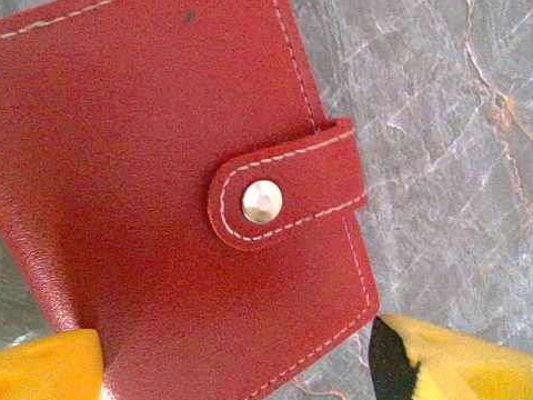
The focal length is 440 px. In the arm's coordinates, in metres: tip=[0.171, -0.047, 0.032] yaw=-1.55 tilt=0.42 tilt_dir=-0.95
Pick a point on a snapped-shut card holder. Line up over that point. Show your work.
Snapped-shut card holder: at (144, 167)
Spot straight below the gripper: (224, 324)
Offset right in the picture ≈ -0.015 m
Offset up in the picture ≈ 0.038 m
Picture right, in the arm's axes = (cos(yaw), sin(yaw)) = (cos(-1.55), sin(-1.55)) = (0.021, -1.000)
Picture up, in the arm's axes = (-sin(yaw), cos(yaw)) = (1.000, 0.021)
Move = offset right * picture right + offset up * picture up = -0.015 * (0.021, -1.000) + 0.038 * (1.000, 0.021) = (0.038, 0.016) m
New position = tip + move = (0.171, -0.047) + (0.038, 0.016) = (0.209, -0.031) m
Length of the move = sqrt(0.038^2 + 0.016^2) = 0.041 m
Already lined up (within 0.02 m)? 0.041 >= 0.02, so no
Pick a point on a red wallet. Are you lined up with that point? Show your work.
Red wallet: at (134, 189)
Spot straight below the gripper: (224, 324)
Offset right in the picture ≈ -0.017 m
Offset up in the picture ≈ 0.033 m
Picture right, in the arm's axes = (cos(yaw), sin(yaw)) = (cos(-1.55), sin(-1.55)) = (0.021, -1.000)
Picture up, in the arm's axes = (-sin(yaw), cos(yaw)) = (1.000, 0.021)
Move = offset right * picture right + offset up * picture up = -0.017 * (0.021, -1.000) + 0.033 * (1.000, 0.021) = (0.033, 0.018) m
New position = tip + move = (0.171, -0.047) + (0.033, 0.018) = (0.204, -0.029) m
Length of the move = sqrt(0.033^2 + 0.018^2) = 0.038 m
Lined up (within 0.02 m)? 0.038 >= 0.02, so no
